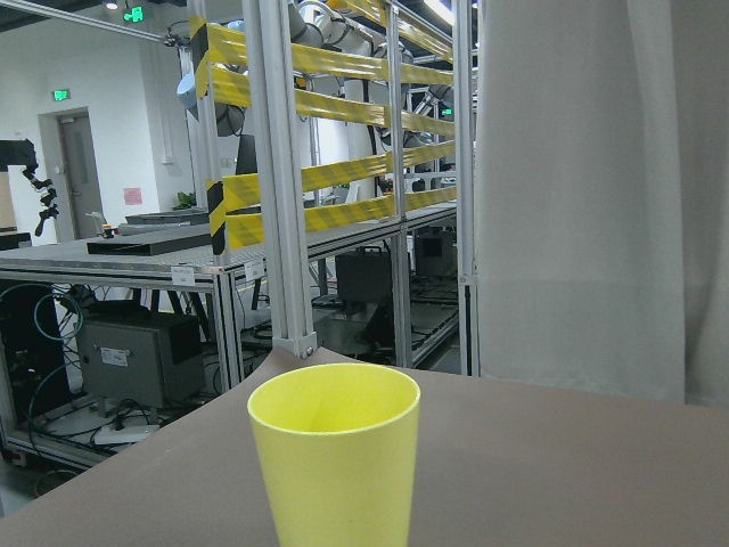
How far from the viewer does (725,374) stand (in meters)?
0.861

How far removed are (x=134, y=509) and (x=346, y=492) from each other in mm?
185

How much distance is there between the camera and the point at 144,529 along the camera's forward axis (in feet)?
1.026

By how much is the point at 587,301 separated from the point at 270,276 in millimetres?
650

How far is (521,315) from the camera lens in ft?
3.319

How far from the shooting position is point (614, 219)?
92.5 centimetres

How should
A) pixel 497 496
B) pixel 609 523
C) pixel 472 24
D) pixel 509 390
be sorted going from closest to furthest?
pixel 609 523 → pixel 497 496 → pixel 509 390 → pixel 472 24

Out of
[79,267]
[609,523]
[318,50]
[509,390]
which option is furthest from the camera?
[318,50]

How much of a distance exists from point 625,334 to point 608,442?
0.633 m

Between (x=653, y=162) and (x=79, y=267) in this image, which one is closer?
(x=653, y=162)

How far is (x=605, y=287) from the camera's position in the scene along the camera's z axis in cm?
94.7

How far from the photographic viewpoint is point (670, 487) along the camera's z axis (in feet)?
1.048

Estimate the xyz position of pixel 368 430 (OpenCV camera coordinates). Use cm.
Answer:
(0.2, 6.3, 21.5)

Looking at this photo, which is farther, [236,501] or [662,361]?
[662,361]

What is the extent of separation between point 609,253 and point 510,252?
17.0 centimetres

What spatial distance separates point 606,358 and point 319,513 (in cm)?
87.6

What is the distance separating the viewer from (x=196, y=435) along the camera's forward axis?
0.420 m

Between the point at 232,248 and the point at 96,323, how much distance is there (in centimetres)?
95.4

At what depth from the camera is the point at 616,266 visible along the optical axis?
93.0 cm

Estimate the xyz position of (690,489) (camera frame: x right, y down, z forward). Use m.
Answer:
(0.196, 0.128, 0.315)

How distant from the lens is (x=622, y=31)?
0.868 metres

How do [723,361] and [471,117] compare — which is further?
[471,117]

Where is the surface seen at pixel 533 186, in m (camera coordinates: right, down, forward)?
(0.313, -0.166, 0.980)
